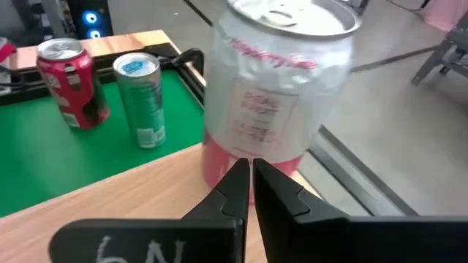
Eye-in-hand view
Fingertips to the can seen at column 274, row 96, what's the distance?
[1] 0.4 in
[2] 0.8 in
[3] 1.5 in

[3]

